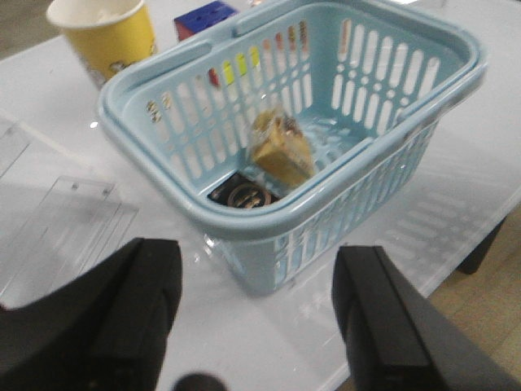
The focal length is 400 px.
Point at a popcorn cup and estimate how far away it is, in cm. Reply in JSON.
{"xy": [109, 32], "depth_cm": 46.6}
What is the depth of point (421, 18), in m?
0.393
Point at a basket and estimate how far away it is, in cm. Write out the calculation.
Position in the image: (368, 73)
Opposite edges: (228, 19), (391, 196)
Size in pixels = sqrt((391 - 228)^2 + (196 - 19)^2) = 241 px
Physical size: about 26.3 cm
Depth = focal length * physical size / size in pixels = 400 * 26.3 / 241 = 43.7 cm
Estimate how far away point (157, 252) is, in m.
0.107
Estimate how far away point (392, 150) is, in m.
0.296
